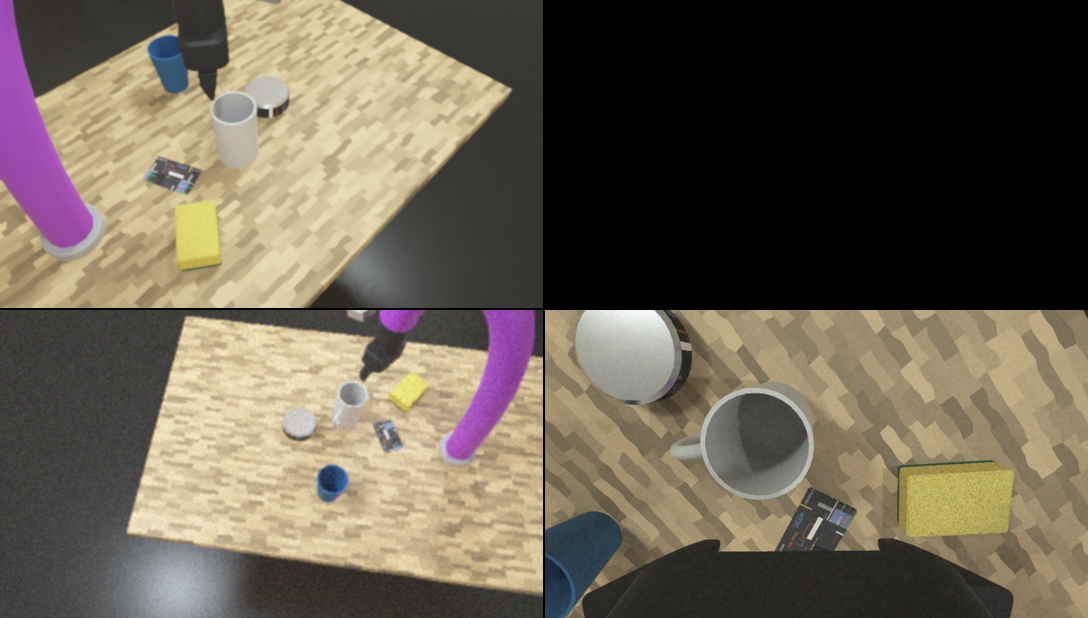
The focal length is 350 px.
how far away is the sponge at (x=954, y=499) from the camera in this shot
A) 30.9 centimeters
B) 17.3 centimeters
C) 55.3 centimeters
A) 30.9 centimeters

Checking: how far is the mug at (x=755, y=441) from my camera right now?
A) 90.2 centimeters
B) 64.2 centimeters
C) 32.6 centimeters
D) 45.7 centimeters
C) 32.6 centimeters

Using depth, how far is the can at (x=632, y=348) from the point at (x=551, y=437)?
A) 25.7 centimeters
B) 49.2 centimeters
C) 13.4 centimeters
C) 13.4 centimeters

